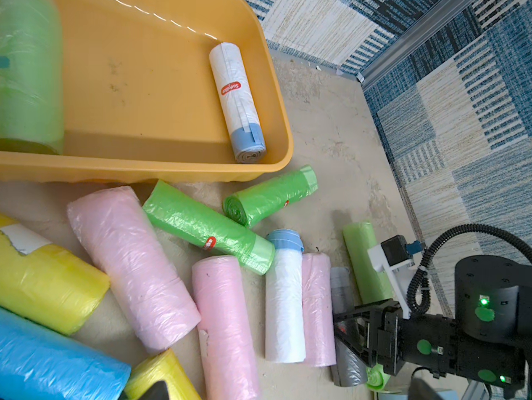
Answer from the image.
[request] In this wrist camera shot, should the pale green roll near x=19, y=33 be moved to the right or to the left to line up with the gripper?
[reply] right
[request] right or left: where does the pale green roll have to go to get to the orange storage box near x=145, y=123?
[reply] right
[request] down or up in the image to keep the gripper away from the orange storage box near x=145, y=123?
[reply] down
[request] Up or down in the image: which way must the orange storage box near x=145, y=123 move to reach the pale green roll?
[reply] up
